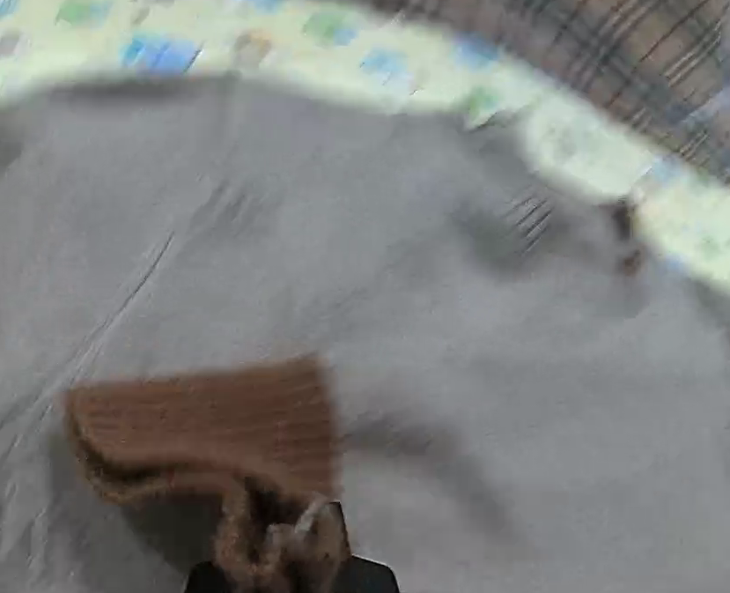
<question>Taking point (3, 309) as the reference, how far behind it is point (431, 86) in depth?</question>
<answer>Something like 16.1 centimeters.</answer>
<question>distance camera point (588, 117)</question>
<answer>The depth is 36.6 centimeters.</answer>
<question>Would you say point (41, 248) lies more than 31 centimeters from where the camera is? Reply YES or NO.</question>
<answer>NO.</answer>
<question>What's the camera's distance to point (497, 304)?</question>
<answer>I'd estimate 19.1 centimeters.</answer>
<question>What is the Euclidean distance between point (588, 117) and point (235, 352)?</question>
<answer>Somewhere around 34.2 centimeters.</answer>
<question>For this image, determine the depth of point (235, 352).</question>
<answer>The camera is 13.2 centimeters from point (235, 352).</answer>
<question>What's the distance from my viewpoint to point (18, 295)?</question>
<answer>I'd say 11.5 centimeters.</answer>
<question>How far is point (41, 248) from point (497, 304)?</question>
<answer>Just about 14.7 centimeters.</answer>
